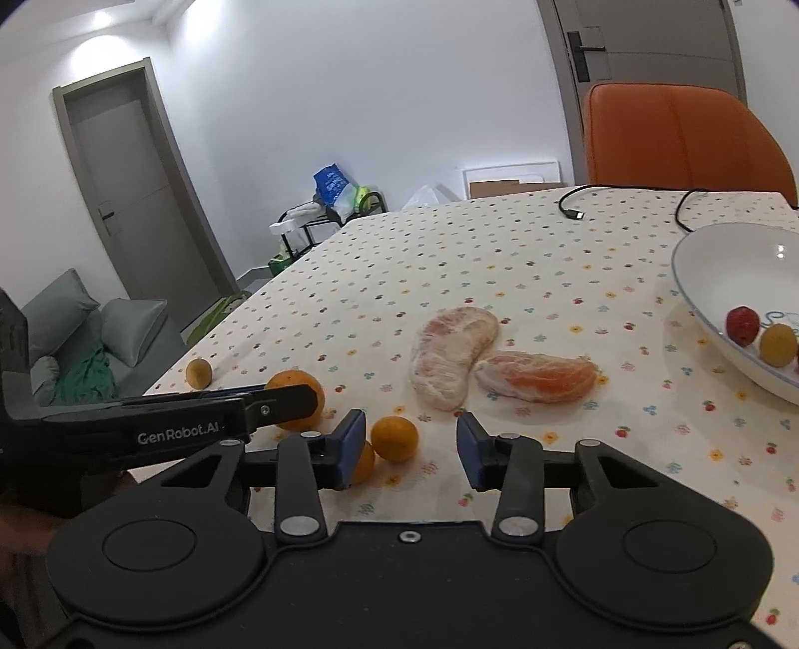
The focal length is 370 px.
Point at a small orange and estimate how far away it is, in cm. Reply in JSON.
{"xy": [395, 438], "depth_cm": 18.1}
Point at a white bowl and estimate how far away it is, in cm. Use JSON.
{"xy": [725, 266], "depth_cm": 21.1}
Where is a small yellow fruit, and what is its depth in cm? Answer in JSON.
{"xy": [198, 370], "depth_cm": 29.6}
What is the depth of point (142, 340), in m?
1.277
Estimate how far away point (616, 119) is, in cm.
46.6
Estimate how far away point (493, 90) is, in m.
1.402
